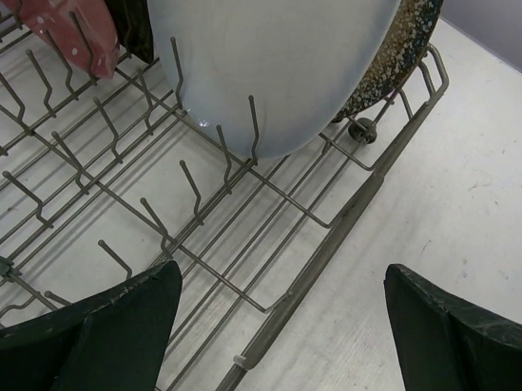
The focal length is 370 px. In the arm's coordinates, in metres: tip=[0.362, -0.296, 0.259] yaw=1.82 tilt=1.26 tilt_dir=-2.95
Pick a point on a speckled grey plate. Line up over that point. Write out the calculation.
Speckled grey plate: pixel (406, 41)
Going straight down, the gripper lands at: (243, 333)
Gap right in the image ≈ 0.111 m
Gap up in the image ≈ 0.220 m
Image right, in the arm's axes = (cos(yaw), sin(yaw)) = (cos(1.82), sin(1.82)) = (-0.247, 0.969)
Image up, in the arm's axes = (-sin(yaw), cos(yaw)) = (-0.969, -0.247)
Move = gap right × image right + gap up × image up = 0.111 × (-0.247, 0.969) + 0.220 × (-0.969, -0.247) = (-0.241, 0.053) m
Goal = tip + move = (0.362, -0.296) + (-0.241, 0.053) = (0.121, -0.243) m
Length of the move = √((-0.241)² + 0.053²) = 0.247 m
Lined up before the move (within 0.02 m)? 0.247 ≥ 0.02, so no
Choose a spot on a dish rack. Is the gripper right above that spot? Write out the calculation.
Dish rack: pixel (114, 187)
Going straight down, the gripper lands at: (243, 333)
Gap right in the image ≈ -0.145 m
Gap up in the image ≈ 0.144 m
Image right, in the arm's axes = (cos(yaw), sin(yaw)) = (cos(1.82), sin(1.82)) = (-0.247, 0.969)
Image up, in the arm's axes = (-sin(yaw), cos(yaw)) = (-0.969, -0.247)
Move = gap right × image right + gap up × image up = -0.145 × (-0.247, 0.969) + 0.144 × (-0.969, -0.247) = (-0.104, -0.176) m
Goal = tip + move = (0.362, -0.296) + (-0.104, -0.176) = (0.258, -0.472) m
Length of the move = √((-0.104)² + (-0.176)²) = 0.204 m
Lined up (within 0.02 m)? 0.204 ≥ 0.02, so no
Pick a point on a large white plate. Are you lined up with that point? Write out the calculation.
Large white plate: pixel (298, 54)
Going straight down, the gripper lands at: (243, 333)
Gap right in the image ≈ 0.020 m
Gap up in the image ≈ 0.187 m
Image right, in the arm's axes = (cos(yaw), sin(yaw)) = (cos(1.82), sin(1.82)) = (-0.247, 0.969)
Image up, in the arm's axes = (-sin(yaw), cos(yaw)) = (-0.969, -0.247)
Move = gap right × image right + gap up × image up = 0.020 × (-0.247, 0.969) + 0.187 × (-0.969, -0.247) = (-0.186, -0.027) m
Goal = tip + move = (0.362, -0.296) + (-0.186, -0.027) = (0.176, -0.323) m
Length of the move = √((-0.186)² + (-0.027)²) = 0.188 m
Lined up (within 0.02 m)? 0.188 ≥ 0.02, so no
